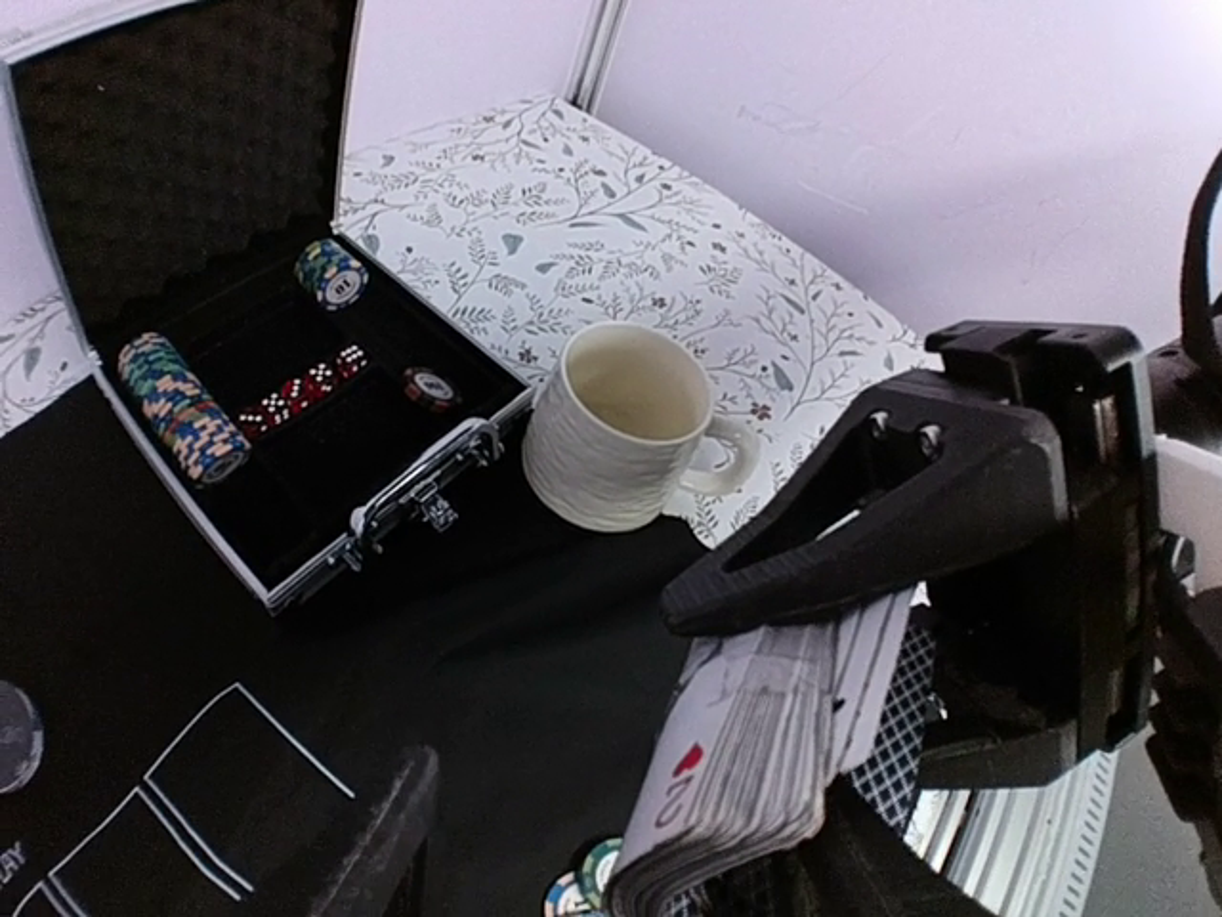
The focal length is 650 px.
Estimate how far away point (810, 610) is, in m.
0.107
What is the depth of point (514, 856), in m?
0.264
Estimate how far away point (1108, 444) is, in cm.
9.8
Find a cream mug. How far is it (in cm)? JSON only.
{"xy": [608, 434], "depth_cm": 32.4}
